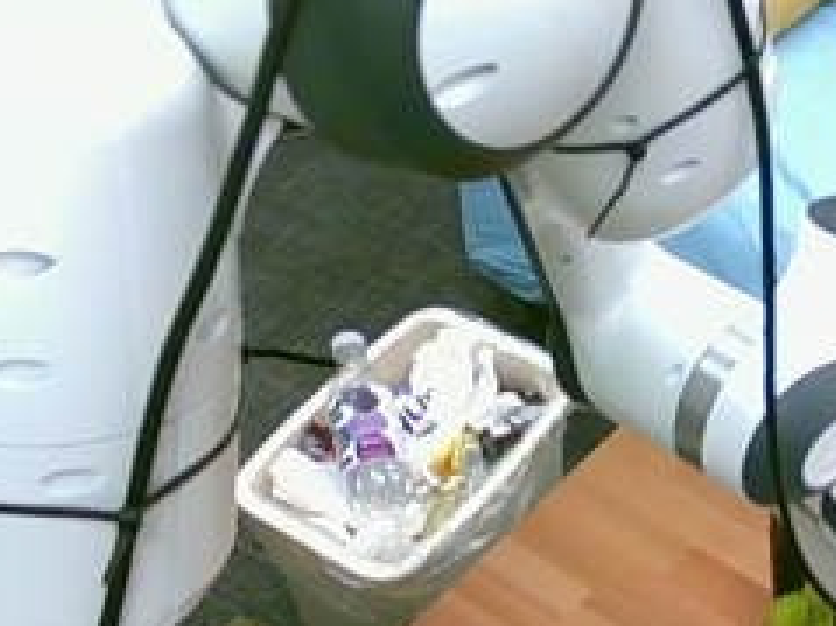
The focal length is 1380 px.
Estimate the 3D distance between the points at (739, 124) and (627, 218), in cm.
6.2
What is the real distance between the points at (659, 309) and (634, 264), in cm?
3.1
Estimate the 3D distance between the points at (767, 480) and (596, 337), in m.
0.121
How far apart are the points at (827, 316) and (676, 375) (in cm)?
8.4
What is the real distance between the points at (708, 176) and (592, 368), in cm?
24.3
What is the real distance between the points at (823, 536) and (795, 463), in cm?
17.7
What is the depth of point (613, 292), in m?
0.724
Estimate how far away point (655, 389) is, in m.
0.733
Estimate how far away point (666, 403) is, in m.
0.730
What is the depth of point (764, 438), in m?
0.697
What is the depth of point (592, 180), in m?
0.531
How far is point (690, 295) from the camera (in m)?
0.751
